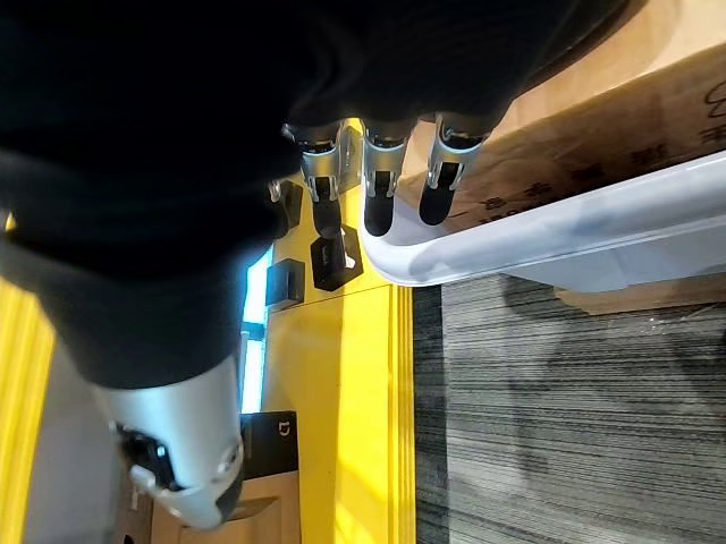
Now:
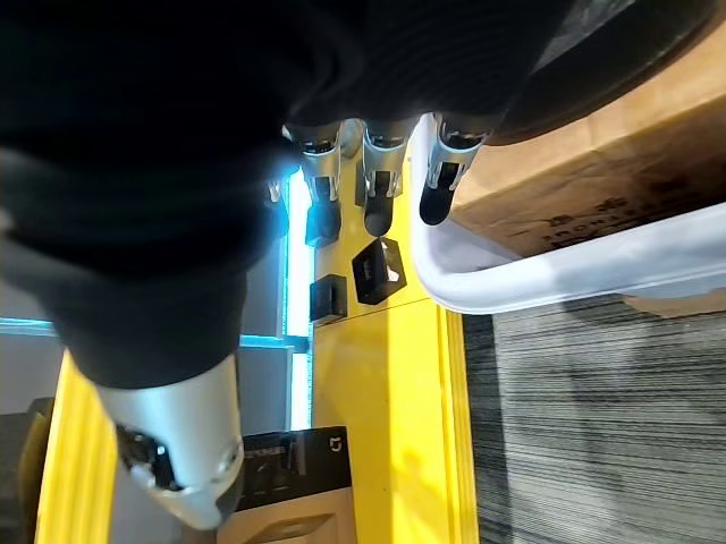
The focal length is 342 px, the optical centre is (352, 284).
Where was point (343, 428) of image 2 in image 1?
[292, 413]
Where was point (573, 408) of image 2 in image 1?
[508, 396]
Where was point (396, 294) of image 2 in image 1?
[352, 281]
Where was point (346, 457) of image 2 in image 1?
[294, 441]
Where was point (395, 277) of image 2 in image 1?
[352, 263]
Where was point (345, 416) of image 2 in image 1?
[295, 401]
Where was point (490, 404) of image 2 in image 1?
[435, 391]
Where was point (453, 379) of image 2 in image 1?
[401, 365]
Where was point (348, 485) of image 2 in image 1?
[295, 469]
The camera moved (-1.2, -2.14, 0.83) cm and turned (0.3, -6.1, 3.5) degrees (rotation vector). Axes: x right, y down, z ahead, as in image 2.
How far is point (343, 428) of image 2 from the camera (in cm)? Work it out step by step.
In image 1: (292, 413)
Lens distortion: small
Without the rotation = (292, 413) rotated by (-0.3, 6.1, -3.5) degrees = (337, 416)
Disparity in y = 416 - 428 = -12 px
Pixels from centre = 416 - 284 = 132 px
Depth = (focal length * move down - pixels from centre * move ahead) / disparity = (342 * (-2.14) - 132 * 0.83) / (-12) = (-731.88 - 109.56) / (-12) = -841.44 / (-12) = 70.1 cm
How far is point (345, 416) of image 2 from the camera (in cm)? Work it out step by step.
In image 1: (295, 401)
Lens distortion: small
Without the rotation = (295, 401) rotated by (-0.3, 6.1, -3.5) degrees = (339, 404)
Disparity in y = 404 - 416 = -12 px
Pixels from centre = 404 - 284 = 120 px
Depth = (focal length * move down - pixels from centre * move ahead) / disparity = (342 * (-2.14) - 120 * 0.83) / (-12) = (-731.88 - 99.6) / (-12) = -831.48 / (-12) = 69.3 cm
